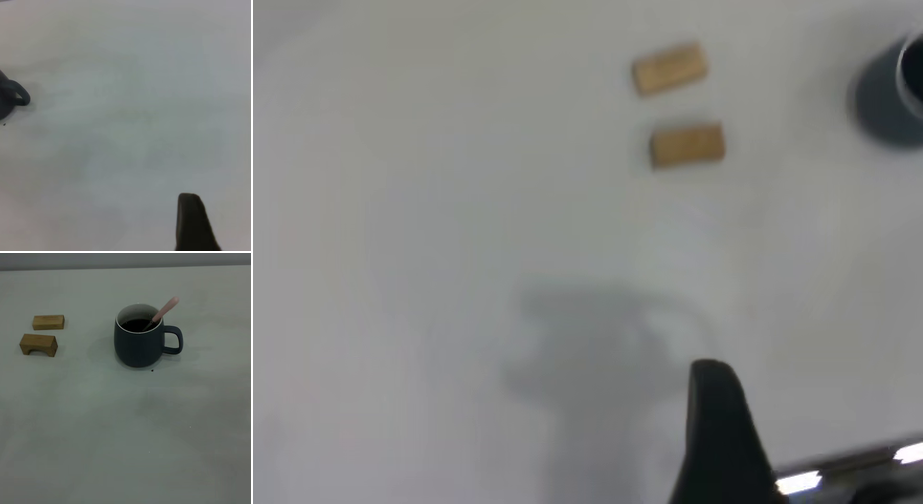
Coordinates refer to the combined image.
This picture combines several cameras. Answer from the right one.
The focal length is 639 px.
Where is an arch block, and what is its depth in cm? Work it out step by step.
Position in the image: (686, 144)
Opposite edges: (650, 150), (724, 140)
Size in pixels = √((724 - 650)² + (150 - 140)²) = 75 px
Actual size ≈ 6.4 cm
Depth = focal length × actual size / size in pixels = 639 × 6.4 / 75 = 54.5 cm
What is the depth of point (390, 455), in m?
0.578
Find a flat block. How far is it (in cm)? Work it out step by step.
Position in the image: (671, 68)
Opposite edges: (633, 81), (706, 57)
Size in pixels = √((706 - 633)² + (81 - 57)²) = 77 px
Actual size ≈ 6.9 cm
Depth = focal length × actual size / size in pixels = 639 × 6.9 / 77 = 57.3 cm
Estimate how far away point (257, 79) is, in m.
0.618
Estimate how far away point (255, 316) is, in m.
0.598
